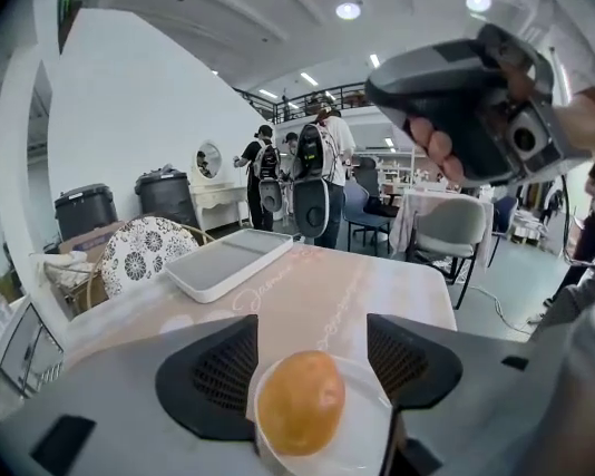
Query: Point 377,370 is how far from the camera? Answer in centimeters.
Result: The camera is 7.2 centimeters from point 377,370.
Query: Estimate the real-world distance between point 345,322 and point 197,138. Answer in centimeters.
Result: Best guess: 317.8 centimeters.
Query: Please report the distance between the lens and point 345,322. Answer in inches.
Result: It's roughly 8.8 inches from the lens.
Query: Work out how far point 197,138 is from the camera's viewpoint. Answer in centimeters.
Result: 229.9 centimeters from the camera.
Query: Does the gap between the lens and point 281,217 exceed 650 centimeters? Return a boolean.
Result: False
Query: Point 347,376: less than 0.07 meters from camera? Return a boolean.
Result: False
